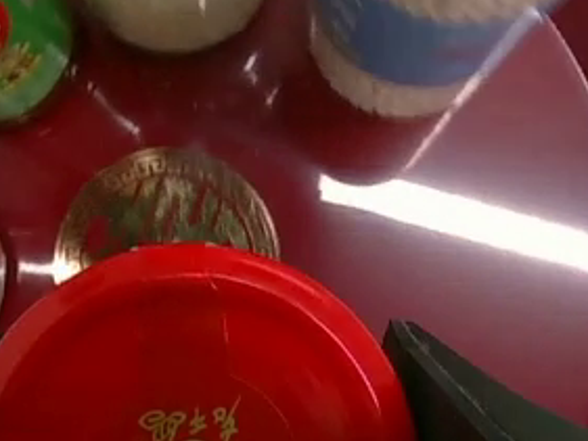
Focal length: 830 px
i need the depth for the point at <101, 128>
Use cm. Reply in plain English.
=> The range from the camera to the point at <101, 128> is 25.7 cm.
In this picture, how far from the camera is the point at <398, 281>? Use cm. Reply in plain English.
=> From where the picture was taken, the point at <398, 281> is about 25.4 cm away.
distance from camera to the point at <114, 429>? Use cm. Reply in plain English.
=> Measured from the camera, the point at <114, 429> is 10.5 cm away.
Does the point at <53, 17> fall at a range of less than 50 cm from the camera? True or false?
=> True.
